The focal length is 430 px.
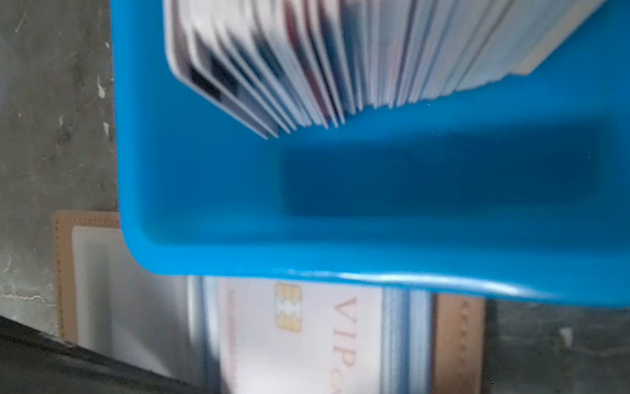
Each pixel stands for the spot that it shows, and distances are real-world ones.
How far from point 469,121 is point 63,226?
0.528 ft

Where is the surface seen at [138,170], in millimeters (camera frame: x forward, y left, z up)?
(89, 34, 4)

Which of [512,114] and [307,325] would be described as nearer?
[512,114]

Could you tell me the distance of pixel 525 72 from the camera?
8.3 cm

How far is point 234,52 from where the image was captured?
6.7 cm

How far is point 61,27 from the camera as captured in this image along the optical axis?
18.5 centimetres

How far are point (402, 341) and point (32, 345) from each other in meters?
0.090

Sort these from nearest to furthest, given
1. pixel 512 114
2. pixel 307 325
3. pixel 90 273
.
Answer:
pixel 512 114 → pixel 307 325 → pixel 90 273

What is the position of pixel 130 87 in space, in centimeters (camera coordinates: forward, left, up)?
(9.1, 3.5, 1.9)

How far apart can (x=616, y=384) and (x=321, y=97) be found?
0.254 ft

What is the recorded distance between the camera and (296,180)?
11.5 cm

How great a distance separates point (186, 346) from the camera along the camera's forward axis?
13.3 centimetres

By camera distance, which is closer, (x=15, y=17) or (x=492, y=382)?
(x=492, y=382)

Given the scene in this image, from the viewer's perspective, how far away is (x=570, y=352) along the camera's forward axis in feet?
0.260

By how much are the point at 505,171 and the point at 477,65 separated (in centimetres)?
2.3

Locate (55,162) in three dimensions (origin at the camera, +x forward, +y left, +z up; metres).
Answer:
(0.189, 0.105, 0.011)

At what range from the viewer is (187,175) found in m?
0.095

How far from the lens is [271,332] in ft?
0.376

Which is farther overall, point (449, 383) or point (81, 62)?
point (81, 62)

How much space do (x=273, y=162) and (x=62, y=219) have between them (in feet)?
0.370

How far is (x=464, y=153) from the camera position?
0.302 ft

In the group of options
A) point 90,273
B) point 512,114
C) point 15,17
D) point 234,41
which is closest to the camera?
point 234,41
